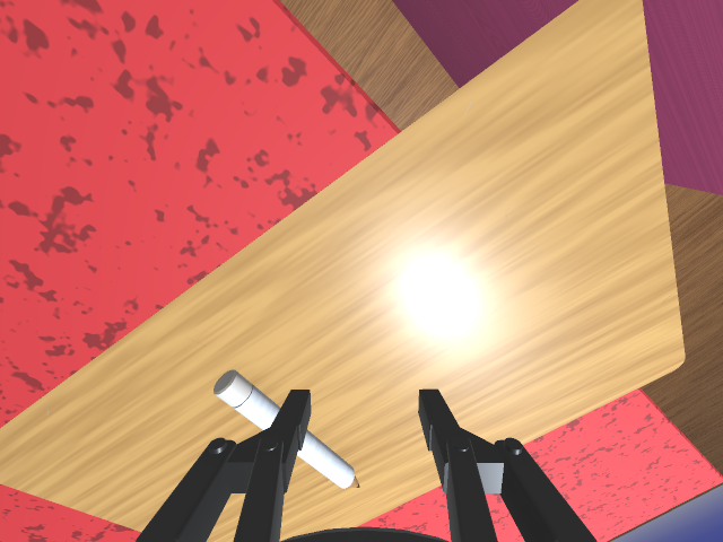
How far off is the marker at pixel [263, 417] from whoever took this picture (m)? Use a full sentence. Relative to the camera, the marker at pixel [263, 417] sits at a depth of 0.171 metres.
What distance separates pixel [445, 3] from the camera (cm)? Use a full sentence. Pixel [445, 3] lies at roughly 66.2 centimetres from the camera.
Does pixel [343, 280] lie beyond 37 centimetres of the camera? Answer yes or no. no
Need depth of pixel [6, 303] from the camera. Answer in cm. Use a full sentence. Looking through the camera, pixel [6, 303] is about 13.5 centimetres away.
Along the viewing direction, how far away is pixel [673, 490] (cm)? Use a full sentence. Along the camera's viewing axis, pixel [673, 490] is 33.1 centimetres out.
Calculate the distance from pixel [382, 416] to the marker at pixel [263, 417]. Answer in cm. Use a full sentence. Measured in 3D, the distance from pixel [382, 416] to the marker at pixel [263, 417] is 8.0 centimetres.
